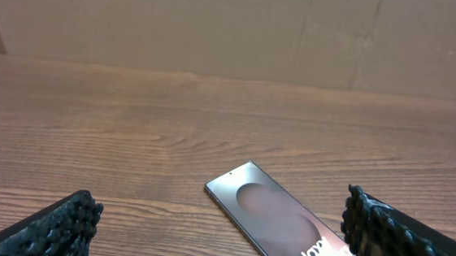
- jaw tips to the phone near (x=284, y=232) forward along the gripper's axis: 0.118 meters
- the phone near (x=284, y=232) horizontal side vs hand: right
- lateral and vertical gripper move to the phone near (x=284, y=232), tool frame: right 0.064 meters, down 0.160 meters
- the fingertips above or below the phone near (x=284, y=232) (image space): above
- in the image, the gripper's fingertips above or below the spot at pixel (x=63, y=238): above
